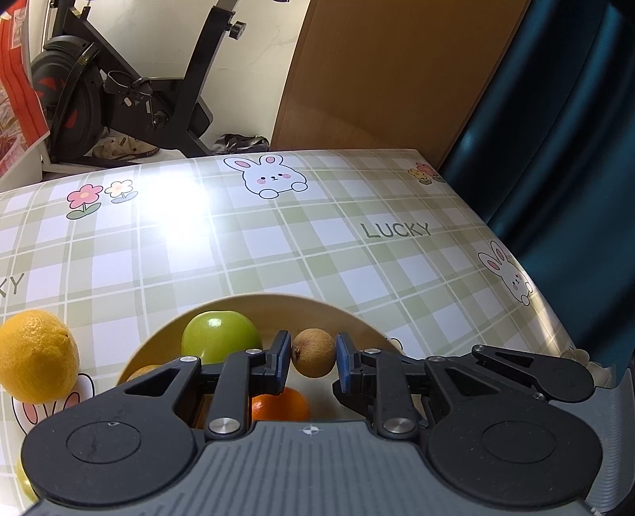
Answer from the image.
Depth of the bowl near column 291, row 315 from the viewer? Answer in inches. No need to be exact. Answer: 7 inches
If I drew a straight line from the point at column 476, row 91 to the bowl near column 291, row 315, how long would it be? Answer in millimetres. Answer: 462 millimetres
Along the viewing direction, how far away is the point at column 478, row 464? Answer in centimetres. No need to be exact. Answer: 4 centimetres
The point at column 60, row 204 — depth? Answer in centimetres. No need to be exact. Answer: 21 centimetres
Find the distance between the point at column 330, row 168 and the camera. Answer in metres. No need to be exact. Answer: 0.34 metres
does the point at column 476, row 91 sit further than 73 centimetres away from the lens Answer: nope
